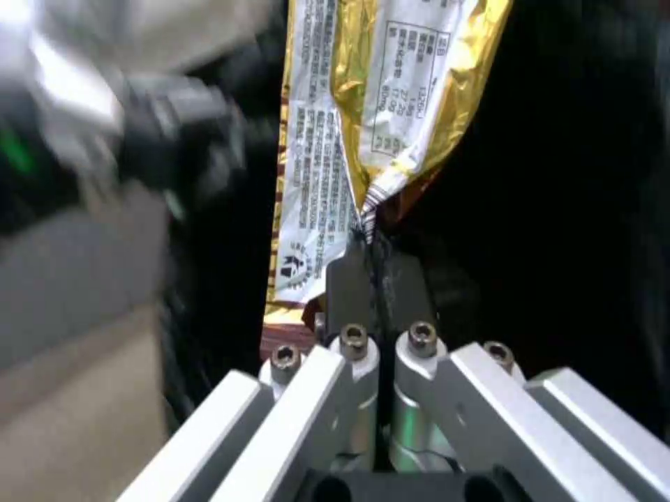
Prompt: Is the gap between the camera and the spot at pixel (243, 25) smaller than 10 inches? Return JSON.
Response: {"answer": false}

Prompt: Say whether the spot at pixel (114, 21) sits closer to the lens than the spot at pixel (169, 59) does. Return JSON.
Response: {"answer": true}

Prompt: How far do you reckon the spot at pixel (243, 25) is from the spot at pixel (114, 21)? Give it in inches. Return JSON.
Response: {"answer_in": 6.6}

